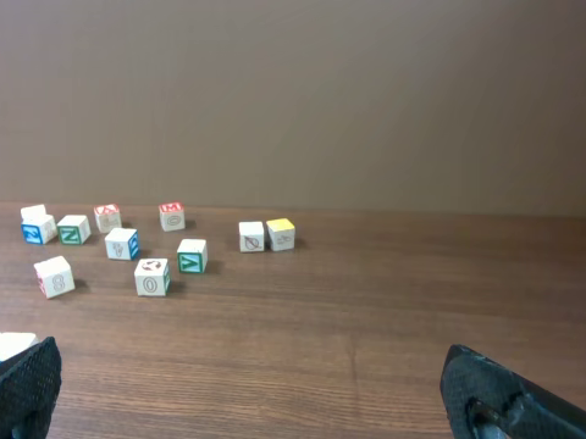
> How much reach is still needed along the approach axis to get level with the cat-picture cube located at (121, 239)? Reply in plain English.
Approximately 35.7 centimetres.
> Is the cat-picture cube located at (121, 239) left or right of the gripper, and by how much? Reply in plain English.
About 16.2 centimetres left.
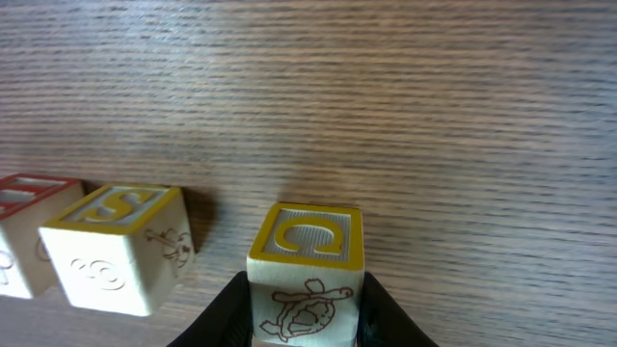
> How much reach is still needed along the approach axis to get level with the red-rimmed cube located at (37, 196)? Reply in plain English.
Approximately 1.8 centimetres.
> Is the red-rimmed cube located at (37, 196) left or right of the gripper, and by how much? Reply in plain English.
About 8.9 centimetres left.
